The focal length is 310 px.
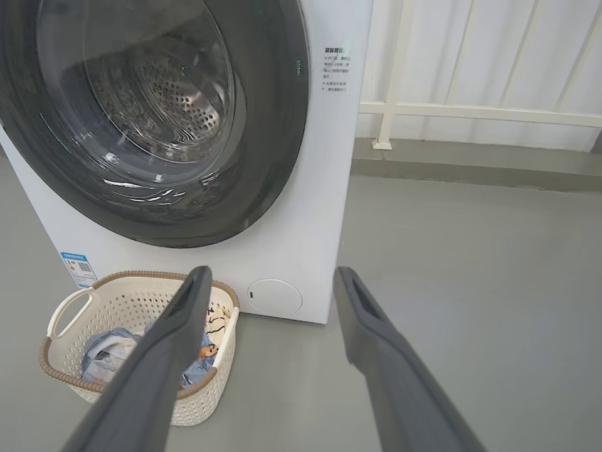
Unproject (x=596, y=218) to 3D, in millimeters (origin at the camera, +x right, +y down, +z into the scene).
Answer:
(856, -23, 982)

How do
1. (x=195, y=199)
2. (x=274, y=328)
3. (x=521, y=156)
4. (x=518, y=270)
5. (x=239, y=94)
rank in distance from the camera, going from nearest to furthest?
(x=239, y=94)
(x=195, y=199)
(x=274, y=328)
(x=518, y=270)
(x=521, y=156)

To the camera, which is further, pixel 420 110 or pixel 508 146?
pixel 508 146

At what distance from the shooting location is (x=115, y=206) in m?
0.453

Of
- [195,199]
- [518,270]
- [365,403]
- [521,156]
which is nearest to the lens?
[195,199]

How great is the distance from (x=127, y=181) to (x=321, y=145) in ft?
0.985

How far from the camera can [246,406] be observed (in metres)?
0.480

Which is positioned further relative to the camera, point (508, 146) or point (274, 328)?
point (508, 146)

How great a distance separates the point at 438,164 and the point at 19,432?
4.143 ft

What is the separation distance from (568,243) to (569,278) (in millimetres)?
155

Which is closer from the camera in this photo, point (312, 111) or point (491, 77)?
point (312, 111)

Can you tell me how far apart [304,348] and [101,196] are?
0.432 meters

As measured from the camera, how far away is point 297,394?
1.653 feet

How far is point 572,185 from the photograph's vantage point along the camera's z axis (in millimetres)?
1109

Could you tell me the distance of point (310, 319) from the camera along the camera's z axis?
0.591 meters

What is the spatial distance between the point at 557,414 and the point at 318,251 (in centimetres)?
44.1

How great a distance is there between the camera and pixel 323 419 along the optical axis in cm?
47.5

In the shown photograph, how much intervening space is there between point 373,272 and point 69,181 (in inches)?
24.99

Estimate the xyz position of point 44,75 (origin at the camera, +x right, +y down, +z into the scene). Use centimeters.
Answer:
(-35.4, -21.0, 38.1)

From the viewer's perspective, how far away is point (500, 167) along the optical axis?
1111mm

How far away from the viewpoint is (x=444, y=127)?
1248mm

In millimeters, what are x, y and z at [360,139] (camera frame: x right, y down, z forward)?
(227, -333, 1236)

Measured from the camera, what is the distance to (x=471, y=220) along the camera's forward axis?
95.3 centimetres
